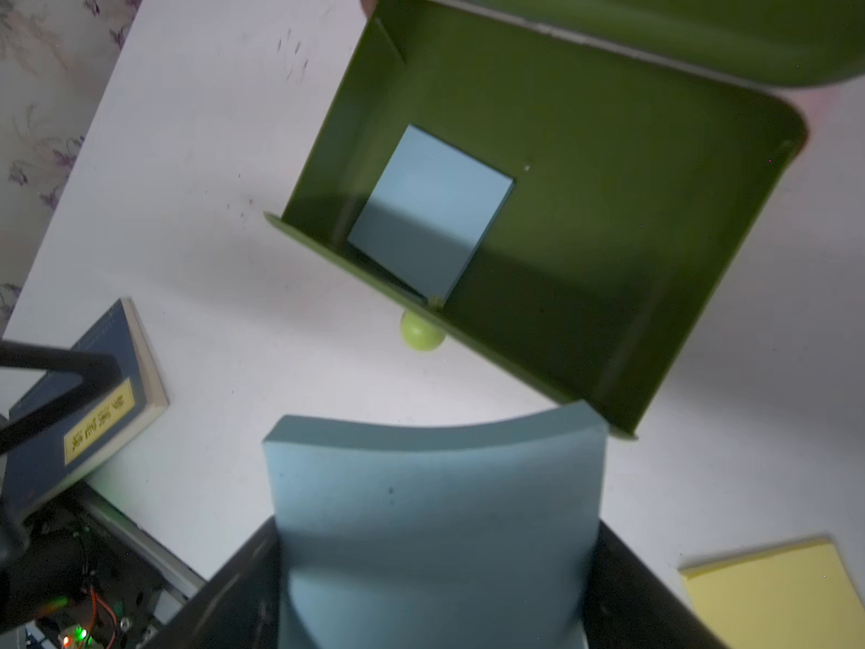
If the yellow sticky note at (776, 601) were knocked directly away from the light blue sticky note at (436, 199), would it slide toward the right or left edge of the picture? right
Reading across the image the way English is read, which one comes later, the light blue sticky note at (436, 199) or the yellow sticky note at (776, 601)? the yellow sticky note
